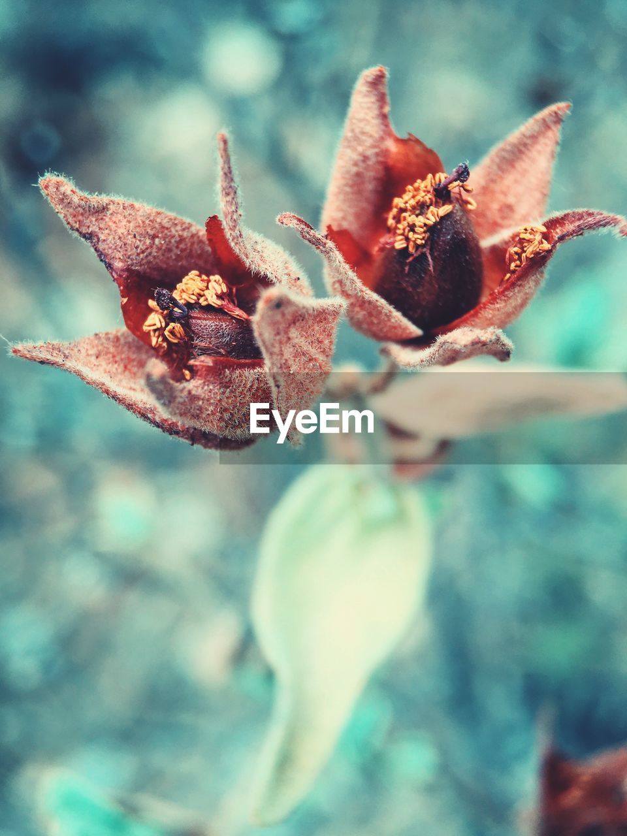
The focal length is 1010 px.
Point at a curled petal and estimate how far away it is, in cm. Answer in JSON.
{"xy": [121, 379], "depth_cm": 7.1}
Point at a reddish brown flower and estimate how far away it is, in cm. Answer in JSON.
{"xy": [194, 318], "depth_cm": 6.9}
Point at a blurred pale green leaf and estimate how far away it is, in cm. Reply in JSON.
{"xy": [330, 612], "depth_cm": 9.1}
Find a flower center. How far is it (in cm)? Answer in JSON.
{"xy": [199, 319], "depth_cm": 6.9}
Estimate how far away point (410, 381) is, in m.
0.096
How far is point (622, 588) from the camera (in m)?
0.130
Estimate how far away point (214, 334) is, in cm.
6.9
